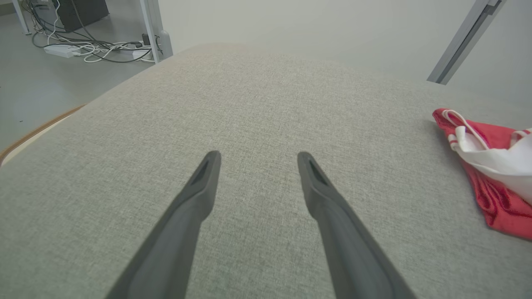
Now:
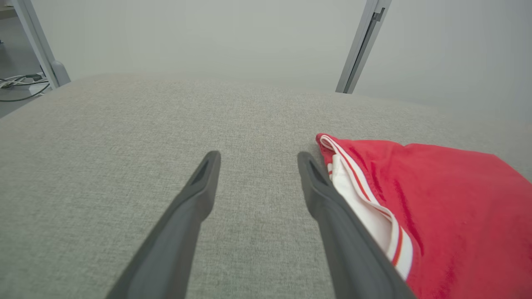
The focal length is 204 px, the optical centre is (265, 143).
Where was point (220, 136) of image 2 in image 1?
[340, 101]
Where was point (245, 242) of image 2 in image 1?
[381, 181]
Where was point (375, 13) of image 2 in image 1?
[488, 6]
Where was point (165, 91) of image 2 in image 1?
[279, 60]
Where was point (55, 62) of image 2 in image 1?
[163, 31]
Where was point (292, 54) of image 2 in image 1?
[385, 40]
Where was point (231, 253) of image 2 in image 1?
[371, 186]
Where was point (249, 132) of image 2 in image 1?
[365, 102]
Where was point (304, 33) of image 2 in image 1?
[402, 19]
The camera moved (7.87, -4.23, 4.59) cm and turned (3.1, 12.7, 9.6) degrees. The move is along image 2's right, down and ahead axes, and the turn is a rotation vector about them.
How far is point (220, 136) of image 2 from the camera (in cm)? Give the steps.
In image 1: (340, 101)
Lens distortion: small
With the camera's turn undone = (340, 101) rotated by (-3.1, -12.7, -9.6) degrees = (285, 107)
Disparity in x = 285 − 220 = 65 px
Pixels from centre = 285 − 265 = 20 px
Depth = (focal length × move right − pixels from centre × move ahead) / disparity = (204 × 7.87 − 20 × 4.59) / 65 = (1605.48 − 91.8) / 65 = 1513.68 / 65 = 23.3 cm
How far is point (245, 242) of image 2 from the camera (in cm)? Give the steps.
In image 1: (381, 181)
Lens distortion: small
With the camera's turn undone = (381, 181) rotated by (-3.1, -12.7, -9.6) degrees = (333, 174)
Disparity in x = 333 − 245 = 88 px
Pixels from centre = 333 − 265 = 68 px
Depth = (focal length × move right − pixels from centre × move ahead) / disparity = (204 × 7.87 − 68 × 4.59) / 88 = (1605.48 − 312.12) / 88 = 1293.36 / 88 = 14.7 cm
